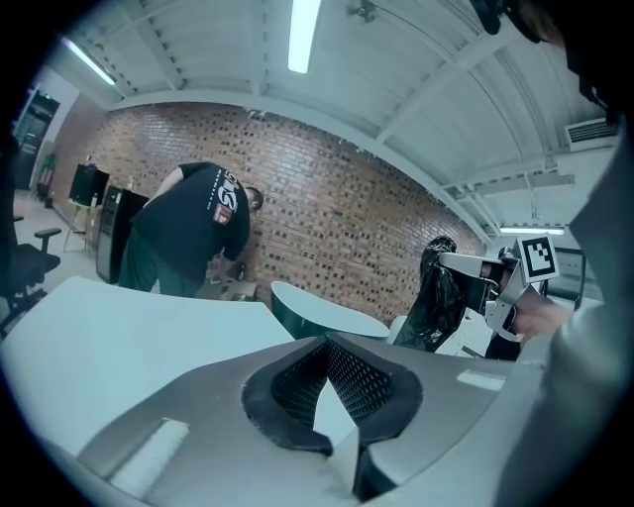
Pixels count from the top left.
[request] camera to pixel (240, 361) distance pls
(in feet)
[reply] around 0.2 feet
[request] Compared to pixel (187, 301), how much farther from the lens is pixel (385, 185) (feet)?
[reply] around 4.1 feet
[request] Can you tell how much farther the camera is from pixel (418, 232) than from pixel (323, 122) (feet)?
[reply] around 1.3 feet
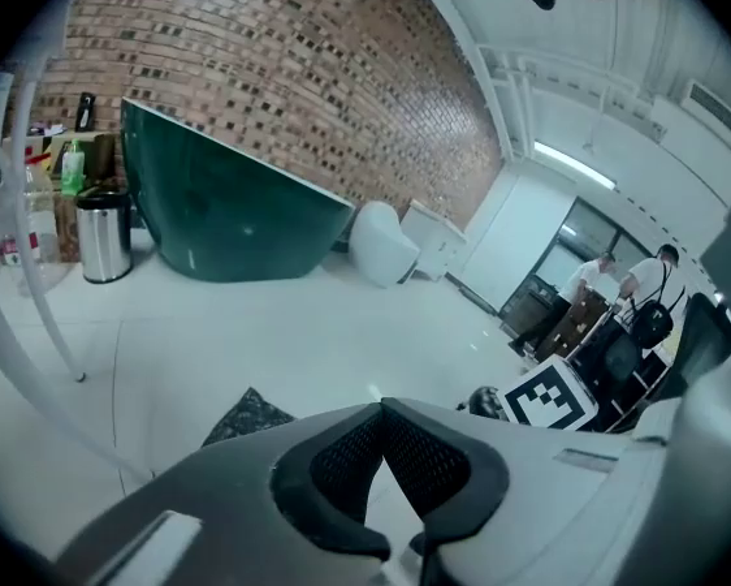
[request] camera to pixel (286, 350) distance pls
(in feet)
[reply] around 2.3 feet
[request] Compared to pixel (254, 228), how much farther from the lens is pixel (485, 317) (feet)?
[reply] around 6.5 feet
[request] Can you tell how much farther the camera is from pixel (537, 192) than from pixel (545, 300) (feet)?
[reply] around 1.5 feet
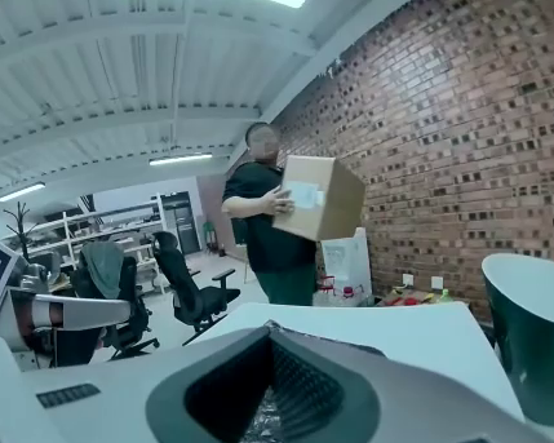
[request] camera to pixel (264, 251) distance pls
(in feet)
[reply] around 3.4 feet
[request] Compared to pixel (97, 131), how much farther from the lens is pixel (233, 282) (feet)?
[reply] around 4.6 feet
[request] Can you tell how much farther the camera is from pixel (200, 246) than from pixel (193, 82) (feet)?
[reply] around 10.1 feet
